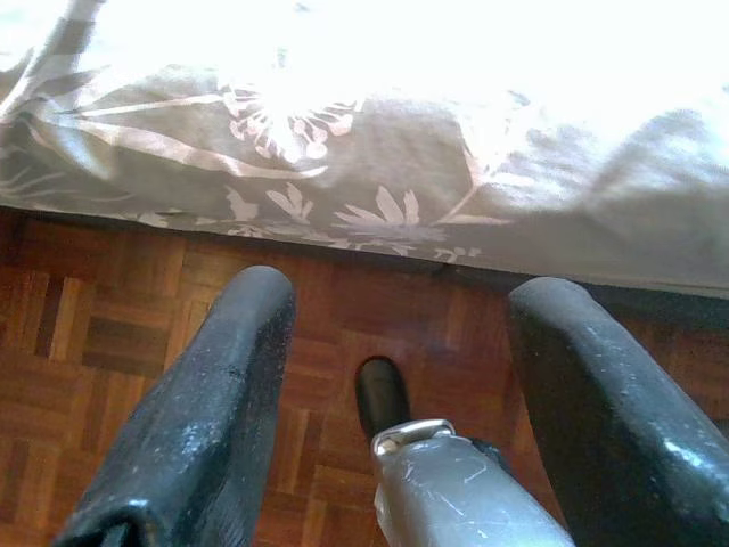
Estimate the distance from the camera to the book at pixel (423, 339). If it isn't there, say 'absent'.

absent

Is pixel (349, 277) nearer the camera than pixel (271, 415), or is it the reverse?

Pixel (271, 415).

How distant is pixel (113, 52) from pixel (530, 111)?

~24.0 cm.

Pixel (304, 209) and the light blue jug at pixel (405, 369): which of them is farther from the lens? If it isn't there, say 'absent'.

absent

Need the closer of pixel (599, 22) and the wooden parquet floor at pixel (103, 343) to the camera. If it isn't there, say 'absent'.

Pixel (599, 22).

